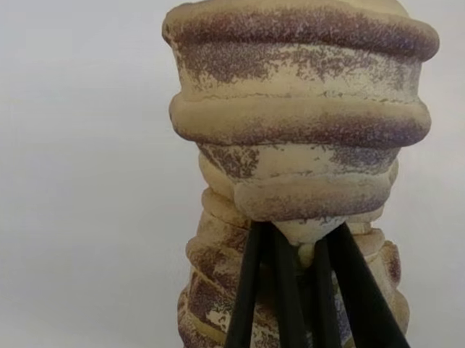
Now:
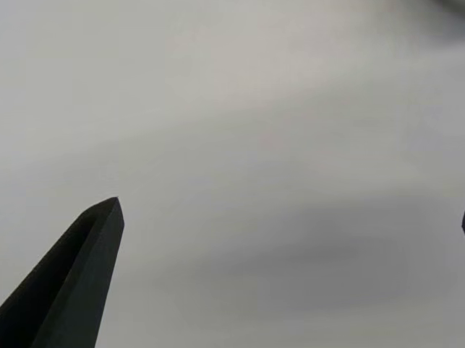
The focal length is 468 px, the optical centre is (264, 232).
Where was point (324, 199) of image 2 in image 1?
[414, 288]
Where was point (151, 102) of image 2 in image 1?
hidden
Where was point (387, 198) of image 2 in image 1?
out of view
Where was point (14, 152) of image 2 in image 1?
[130, 141]
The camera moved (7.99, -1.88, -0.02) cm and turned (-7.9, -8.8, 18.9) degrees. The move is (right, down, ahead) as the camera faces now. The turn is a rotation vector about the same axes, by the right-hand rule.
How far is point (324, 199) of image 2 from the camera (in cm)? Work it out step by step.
Same point in image 1: (414, 288)
Lens distortion: small
Corrected for the turn = (414, 288) rotated by (7.9, 8.8, -18.9) degrees = (497, 159)
Parallax in x = 497 - 324 = 173 px
Pixels from centre = 497 - 264 = 233 px
Depth = (focal length * move right - pixels from centre * move ahead) / parallax = (468 * 7.99 - 233 * (-0.02)) / 173 = (3739.32 - (-4.66)) / 173 = 3743.98 / 173 = 21.6 cm
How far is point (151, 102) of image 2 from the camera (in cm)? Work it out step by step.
Same point in image 1: hidden, so can't triangulate
Depth ≈ 21.8 cm
